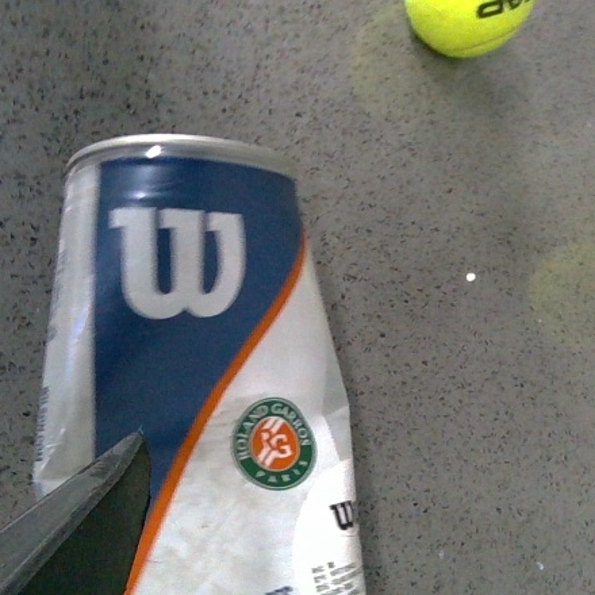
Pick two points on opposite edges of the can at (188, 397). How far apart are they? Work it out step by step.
Real size ≈ 9.7 cm
Opposite edges: (39, 412), (342, 383)
Size in the image = √((342 - 39)² + (412 - 383)²) = 304 px
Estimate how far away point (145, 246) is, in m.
0.154
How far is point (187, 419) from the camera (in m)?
0.155
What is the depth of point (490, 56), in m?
0.325
